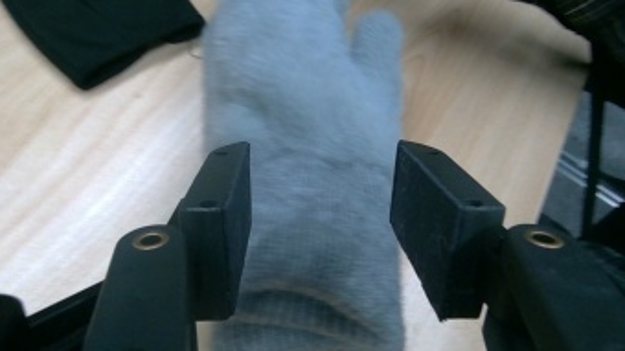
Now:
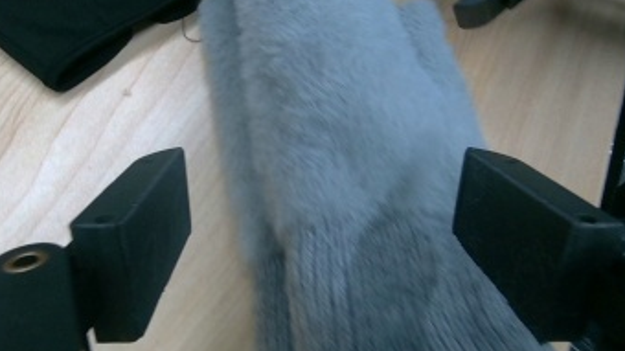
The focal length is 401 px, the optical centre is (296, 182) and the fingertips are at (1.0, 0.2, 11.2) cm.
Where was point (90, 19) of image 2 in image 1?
[115, 36]
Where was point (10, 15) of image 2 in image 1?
[53, 29]
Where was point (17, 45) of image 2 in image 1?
[57, 52]
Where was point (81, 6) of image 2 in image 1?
[108, 26]
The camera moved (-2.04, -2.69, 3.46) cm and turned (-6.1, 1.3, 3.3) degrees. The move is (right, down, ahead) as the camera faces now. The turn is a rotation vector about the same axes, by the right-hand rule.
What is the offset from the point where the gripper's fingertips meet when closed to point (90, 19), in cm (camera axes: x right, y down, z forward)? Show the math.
Same point in image 1: (115, 36)
Lens distortion: small
With the camera's turn undone = (115, 36) rotated by (6.1, -1.3, -3.3) degrees = (86, -5)
Disparity in y = -5 − 19 = -24 px
Pixels from centre = -5 − 182 = -187 px
Depth = (focal length × move down − pixels from centre × move ahead) / disparity = (401 × (-2.69) − (-187) × 3.46) / (-24) = (-1078.69 − (-647.02)) / (-24) = -431.67 / (-24) = 18.0 cm
Right of the camera = (x − centre x) × depth / focal length = (90 − 296) × 18.0 / 401 = -9.2 cm
Down from the camera = (y − centre y) × depth / focal length = (19 − 182) × 18.0 / 401 = -7.3 cm
Offset = (right, down, depth) − fingertips = (-9.2, -7.3, 18.0) − (1.0, 0.2, 11.2) = (-10.2, -7.5, 6.8) cm
Is that point where the fingertips would close? no
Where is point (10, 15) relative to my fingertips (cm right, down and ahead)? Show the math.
Same point in image 1: (53, 29)
Lens distortion: small
With the camera's turn undone = (53, 29) rotated by (6.1, -1.3, -3.3) degrees = (18, -9)
Disparity in y = -9 − 15 = -24 px
Pixels from centre = -9 − 182 = -191 px
Depth = (focal length × move down − pixels from centre × move ahead) / disparity = (401 × (-2.69) − (-191) × 3.46) / (-24) = (-1078.69 − (-660.86)) / (-24) = -417.83 / (-24) = 17.4 cm
Right of the camera ≈ -12.6 cm
Down from the camera ≈ -7.4 cm
Offset = (right, down, depth) − fingertips = (-12.6, -7.4, 17.4) − (1.0, 0.2, 11.2) = (-13.6, -7.6, 6.2) cm
Is that point where the fingertips would close? no
